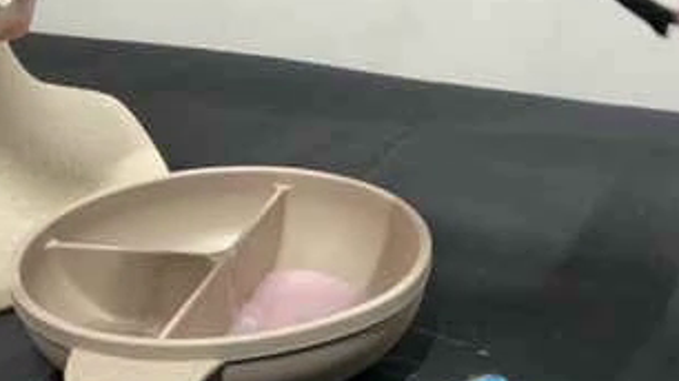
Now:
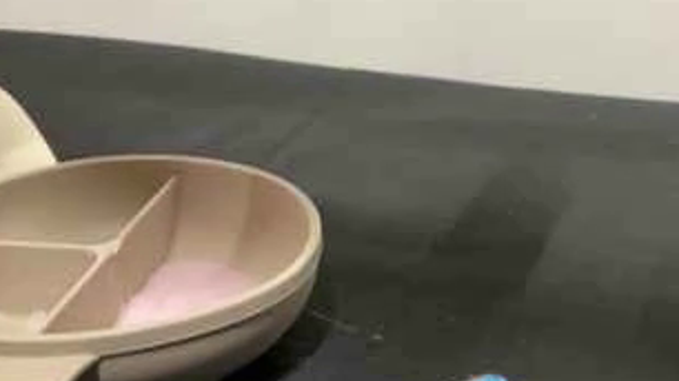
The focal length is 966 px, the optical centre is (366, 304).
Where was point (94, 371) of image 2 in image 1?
[217, 376]
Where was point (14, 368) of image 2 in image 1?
[143, 371]
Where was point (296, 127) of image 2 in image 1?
[394, 141]
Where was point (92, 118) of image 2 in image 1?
[195, 128]
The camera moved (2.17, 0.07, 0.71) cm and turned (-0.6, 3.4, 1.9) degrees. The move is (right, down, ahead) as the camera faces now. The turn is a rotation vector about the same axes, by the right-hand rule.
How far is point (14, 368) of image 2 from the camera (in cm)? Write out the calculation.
Same point in image 1: (143, 371)
Lens distortion: small
With the camera's turn undone = (143, 371) rotated by (0.6, -3.4, -1.9) degrees = (84, 370)
Shift in x = 84 - 14 = 70 px
Pixels from centre = 84 - 366 = -282 px
Depth = (focal length * move right - pixels from centre * move ahead) / shift = (966 * 2.17 - (-282) * 0.71) / 70 = (2096.22 - (-200.22)) / 70 = 2296.44 / 70 = 32.8 cm
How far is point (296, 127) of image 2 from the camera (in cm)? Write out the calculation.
Same point in image 1: (394, 141)
Lens distortion: small
With the camera's turn undone = (394, 141) rotated by (0.6, -3.4, -1.9) degrees = (331, 131)
Shift in x = 331 - 296 = 35 px
Pixels from centre = 331 - 366 = -35 px
Depth = (focal length * move right - pixels from centre * move ahead) / shift = (966 * 2.17 - (-35) * 0.71) / 35 = (2096.22 - (-24.85)) / 35 = 2121.07 / 35 = 60.6 cm
